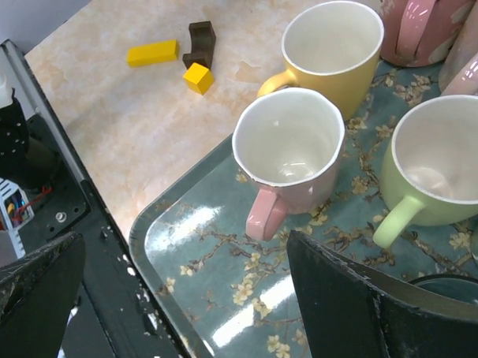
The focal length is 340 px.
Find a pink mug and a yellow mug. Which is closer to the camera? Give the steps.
Pink mug: pixel (423, 23), depth ≈ 26.3 cm
Yellow mug: pixel (333, 35), depth ≈ 32.2 cm
Depths: 26.3 < 32.2
Answer: pink mug
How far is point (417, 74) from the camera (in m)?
0.35
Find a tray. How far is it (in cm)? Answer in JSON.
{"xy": [216, 274], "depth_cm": 35.2}
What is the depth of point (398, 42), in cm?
28.1
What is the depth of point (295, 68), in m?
0.29
